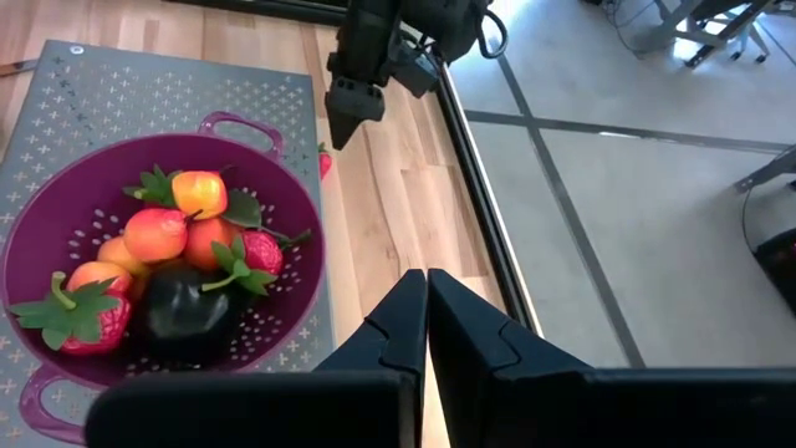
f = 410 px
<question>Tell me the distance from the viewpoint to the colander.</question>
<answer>225mm</answer>
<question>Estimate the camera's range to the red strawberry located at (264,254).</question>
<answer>223mm</answer>
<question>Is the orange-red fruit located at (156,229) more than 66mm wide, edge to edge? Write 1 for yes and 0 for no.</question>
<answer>0</answer>
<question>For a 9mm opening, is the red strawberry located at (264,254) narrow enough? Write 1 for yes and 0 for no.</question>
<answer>0</answer>
